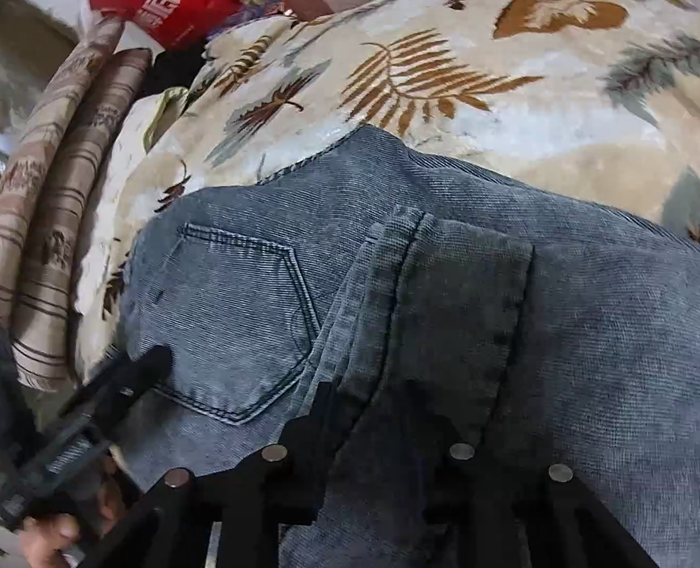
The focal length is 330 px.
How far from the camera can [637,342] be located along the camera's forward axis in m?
0.077

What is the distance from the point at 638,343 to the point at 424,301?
8.2 cm

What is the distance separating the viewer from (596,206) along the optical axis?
0.102 metres

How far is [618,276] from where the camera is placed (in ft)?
0.288

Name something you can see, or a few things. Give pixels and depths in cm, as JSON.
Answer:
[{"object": "pants", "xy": [596, 334], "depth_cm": 8.6}]

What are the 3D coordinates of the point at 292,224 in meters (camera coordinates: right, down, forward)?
(-0.031, -0.033, 0.177)

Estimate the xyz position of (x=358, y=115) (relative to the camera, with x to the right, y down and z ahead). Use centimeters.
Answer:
(0.5, -12.5, 21.8)

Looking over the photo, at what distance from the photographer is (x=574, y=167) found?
0.394 feet

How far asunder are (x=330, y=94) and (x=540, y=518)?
30.8cm

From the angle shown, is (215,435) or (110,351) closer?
(215,435)

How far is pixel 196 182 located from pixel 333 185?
21.2cm

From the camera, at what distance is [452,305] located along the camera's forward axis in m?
0.113

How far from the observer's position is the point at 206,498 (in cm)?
6.2

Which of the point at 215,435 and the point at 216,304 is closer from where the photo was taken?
the point at 215,435

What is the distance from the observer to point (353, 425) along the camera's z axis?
114mm

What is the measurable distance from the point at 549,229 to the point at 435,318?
0.187 feet

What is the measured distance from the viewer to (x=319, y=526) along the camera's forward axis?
97mm

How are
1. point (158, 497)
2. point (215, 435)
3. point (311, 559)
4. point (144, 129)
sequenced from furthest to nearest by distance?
point (144, 129), point (215, 435), point (311, 559), point (158, 497)
